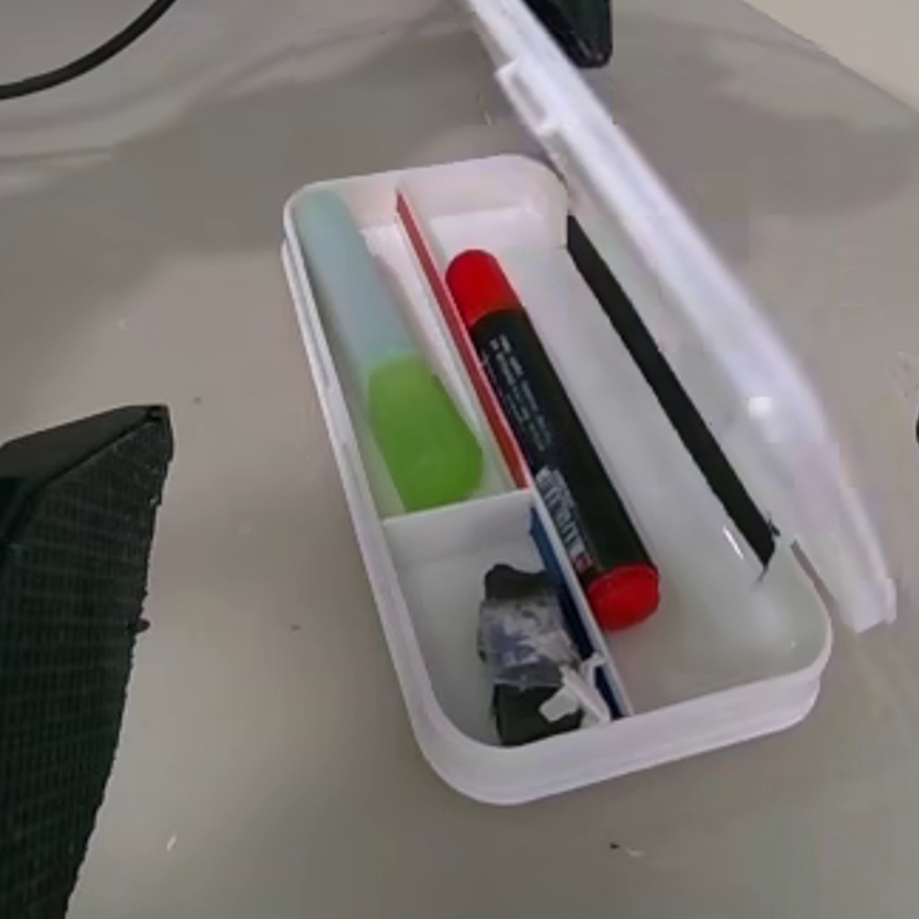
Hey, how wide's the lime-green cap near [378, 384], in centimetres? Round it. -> It measures about 2 cm.
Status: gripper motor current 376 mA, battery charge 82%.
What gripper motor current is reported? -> 376 mA
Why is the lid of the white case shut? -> The lid is not shut; it is open, and the contents of the case are visible.
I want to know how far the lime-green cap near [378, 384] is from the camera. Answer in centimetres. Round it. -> 29 cm.
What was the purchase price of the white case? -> The photo cannot show its price.
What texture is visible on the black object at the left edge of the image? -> Its surface has a fine, grid-like texture of small ridges.
